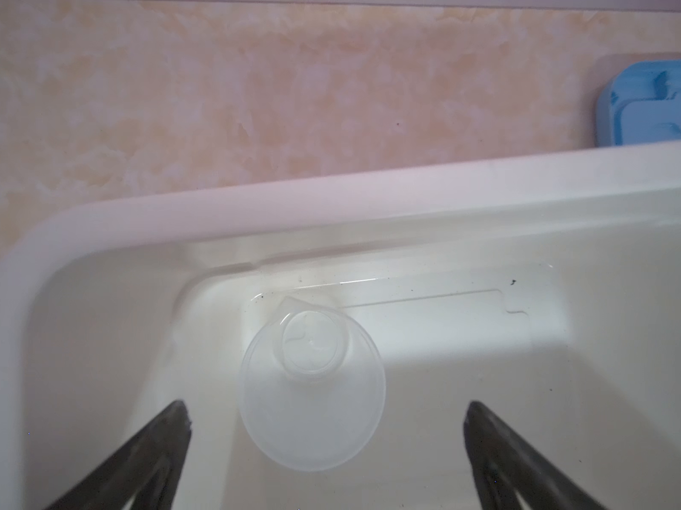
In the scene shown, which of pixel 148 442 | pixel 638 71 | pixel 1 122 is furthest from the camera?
pixel 638 71

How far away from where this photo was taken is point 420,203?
8.0cm

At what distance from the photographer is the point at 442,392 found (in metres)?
0.245

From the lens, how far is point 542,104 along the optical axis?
0.903 feet

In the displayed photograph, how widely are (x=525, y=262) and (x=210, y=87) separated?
1.036ft

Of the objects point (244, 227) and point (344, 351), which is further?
point (344, 351)

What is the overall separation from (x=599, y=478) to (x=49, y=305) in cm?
38.4

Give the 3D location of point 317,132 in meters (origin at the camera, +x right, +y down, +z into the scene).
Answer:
(-0.021, -0.103, 0.255)

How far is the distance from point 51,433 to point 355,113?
26.6 centimetres

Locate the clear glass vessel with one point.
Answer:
(310, 388)

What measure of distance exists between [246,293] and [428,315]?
6.09 inches

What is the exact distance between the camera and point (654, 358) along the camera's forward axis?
0.656 feet

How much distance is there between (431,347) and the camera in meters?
0.247

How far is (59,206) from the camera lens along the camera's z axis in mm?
231

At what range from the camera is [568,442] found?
0.254m

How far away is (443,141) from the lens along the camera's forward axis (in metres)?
0.264

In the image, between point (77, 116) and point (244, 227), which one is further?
point (77, 116)

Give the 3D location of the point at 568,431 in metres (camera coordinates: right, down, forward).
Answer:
(0.192, 0.140, 0.255)
